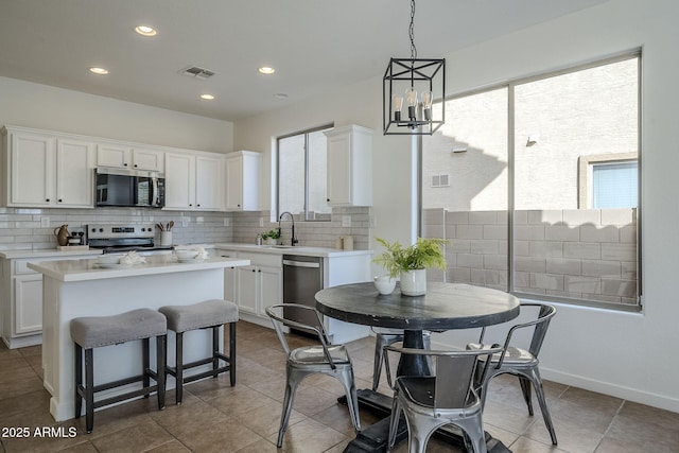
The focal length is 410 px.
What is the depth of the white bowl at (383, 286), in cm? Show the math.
Opposite edges: (373, 281), (396, 281)
Physical span ≈ 13.8 cm
Span in pixels = 396 − 373 = 23 px
Distance from the camera = focal length × physical span / span in pixels = 410 × 13.8 / 23 = 246.0 cm
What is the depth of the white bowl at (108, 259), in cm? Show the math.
Opposite edges: (96, 259), (119, 259)
Physical span ≈ 15.8 cm
Span in pixels = 119 − 96 = 23 px
Distance from the camera = focal length × physical span / span in pixels = 410 × 15.8 / 23 = 281.7 cm
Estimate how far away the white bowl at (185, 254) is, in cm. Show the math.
Opposite edges: (175, 254), (198, 253)
Physical span ≈ 17.7 cm
Span in pixels = √((198 − 175)² + (254 − 253)²) = 23 px
Distance from the camera = focal length × physical span / span in pixels = 410 × 17.7 / 23 = 315.5 cm
